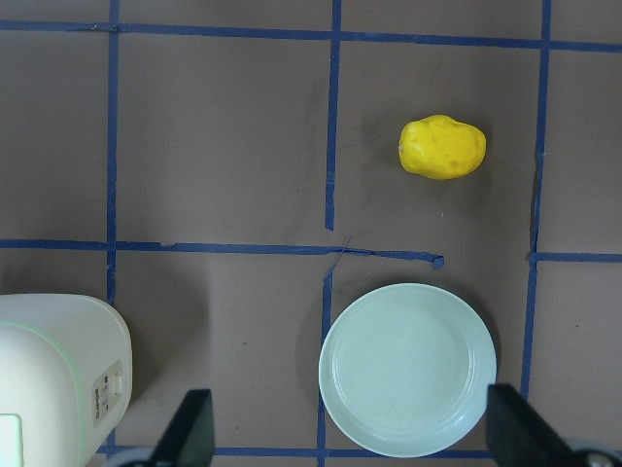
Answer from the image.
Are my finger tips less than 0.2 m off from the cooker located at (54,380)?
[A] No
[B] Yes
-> A
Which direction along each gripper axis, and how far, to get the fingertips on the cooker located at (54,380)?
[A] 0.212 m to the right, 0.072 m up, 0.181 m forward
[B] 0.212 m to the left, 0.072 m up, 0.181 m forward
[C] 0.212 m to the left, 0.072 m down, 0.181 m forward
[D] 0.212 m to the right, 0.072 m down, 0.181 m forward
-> C
